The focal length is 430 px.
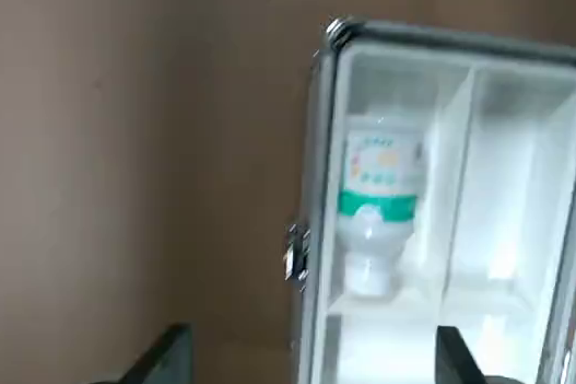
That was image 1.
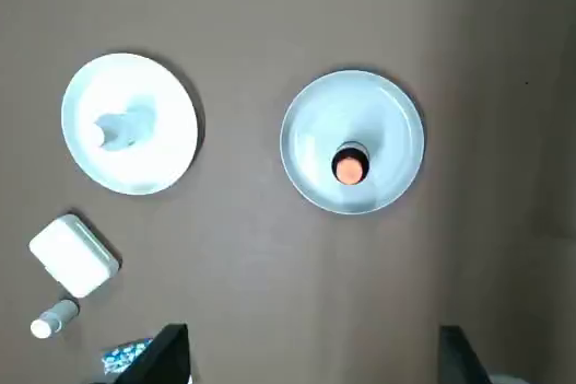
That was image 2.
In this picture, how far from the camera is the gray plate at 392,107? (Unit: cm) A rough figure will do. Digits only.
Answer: 55
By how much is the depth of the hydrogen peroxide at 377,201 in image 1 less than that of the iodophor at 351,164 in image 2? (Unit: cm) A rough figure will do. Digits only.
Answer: 25
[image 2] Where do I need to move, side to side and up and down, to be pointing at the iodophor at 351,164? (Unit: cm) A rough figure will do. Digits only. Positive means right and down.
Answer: [2, -4]
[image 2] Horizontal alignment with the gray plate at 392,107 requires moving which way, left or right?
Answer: right
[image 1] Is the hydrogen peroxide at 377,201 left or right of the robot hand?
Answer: right
